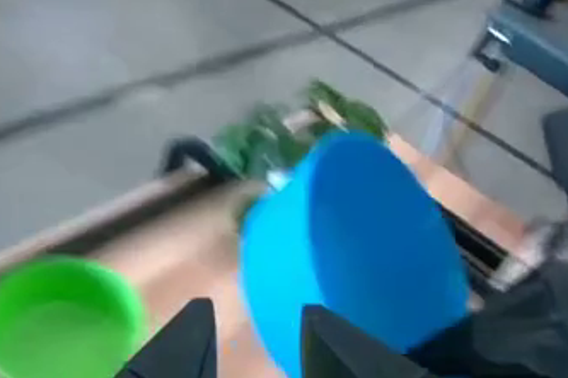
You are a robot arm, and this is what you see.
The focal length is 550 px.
Horizontally in the image, the blue bowl located at (348, 247) is, relative to the green bowl located at (67, 312), to the right.
the blue bowl located at (348, 247) is the destination; in depth from the camera, the green bowl located at (67, 312) goes closer
